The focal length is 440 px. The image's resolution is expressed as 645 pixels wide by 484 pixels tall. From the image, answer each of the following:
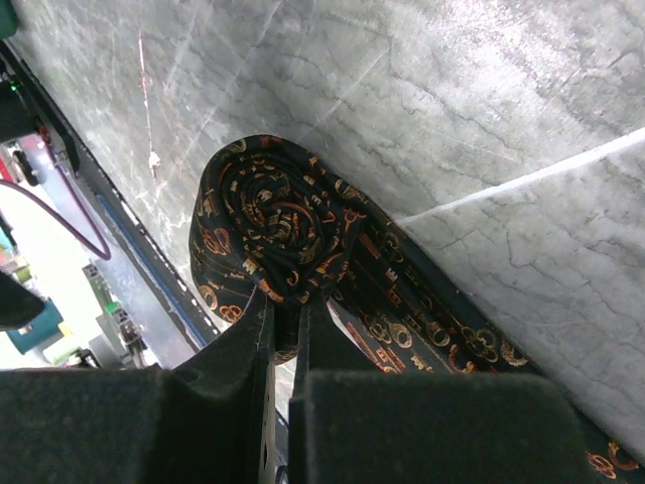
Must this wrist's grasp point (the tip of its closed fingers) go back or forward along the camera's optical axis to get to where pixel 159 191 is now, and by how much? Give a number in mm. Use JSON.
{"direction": "forward", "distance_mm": 158}

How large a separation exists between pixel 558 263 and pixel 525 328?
0.024m

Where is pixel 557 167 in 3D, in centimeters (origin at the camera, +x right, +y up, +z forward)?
(4.9, 1.5, 9.1)

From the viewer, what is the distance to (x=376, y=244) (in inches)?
5.56

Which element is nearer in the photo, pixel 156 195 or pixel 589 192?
pixel 589 192

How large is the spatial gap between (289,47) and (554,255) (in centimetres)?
9.6

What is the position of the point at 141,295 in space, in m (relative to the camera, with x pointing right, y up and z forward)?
(-0.229, -0.068, 0.547)

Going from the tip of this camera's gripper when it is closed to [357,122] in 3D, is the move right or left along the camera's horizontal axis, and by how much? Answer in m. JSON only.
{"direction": "right", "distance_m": 0.020}

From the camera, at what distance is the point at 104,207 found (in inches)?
18.58

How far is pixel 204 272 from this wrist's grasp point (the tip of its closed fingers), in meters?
0.032

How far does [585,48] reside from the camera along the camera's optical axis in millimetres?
78

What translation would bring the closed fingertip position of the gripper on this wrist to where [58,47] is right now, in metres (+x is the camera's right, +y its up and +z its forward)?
(-0.197, 0.170, 0.184)

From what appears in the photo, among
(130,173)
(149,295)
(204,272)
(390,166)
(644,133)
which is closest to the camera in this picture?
(644,133)

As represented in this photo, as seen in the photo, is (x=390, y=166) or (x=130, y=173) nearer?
(x=390, y=166)

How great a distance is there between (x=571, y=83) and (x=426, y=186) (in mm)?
45

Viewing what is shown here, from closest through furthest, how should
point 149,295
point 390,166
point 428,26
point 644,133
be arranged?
point 644,133 → point 428,26 → point 390,166 → point 149,295

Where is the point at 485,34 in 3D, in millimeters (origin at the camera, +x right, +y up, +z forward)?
(33, 42, 90)

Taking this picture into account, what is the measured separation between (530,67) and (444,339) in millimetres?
81

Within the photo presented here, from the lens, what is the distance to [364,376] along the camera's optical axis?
33 mm

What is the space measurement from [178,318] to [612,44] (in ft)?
1.432

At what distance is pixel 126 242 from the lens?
466mm

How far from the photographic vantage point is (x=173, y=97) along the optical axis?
21.5cm

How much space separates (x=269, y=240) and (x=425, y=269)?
48mm

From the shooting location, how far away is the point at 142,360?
1040mm

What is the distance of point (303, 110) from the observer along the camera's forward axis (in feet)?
0.474

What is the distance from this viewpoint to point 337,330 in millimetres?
102

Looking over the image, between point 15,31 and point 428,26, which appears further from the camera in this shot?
point 15,31
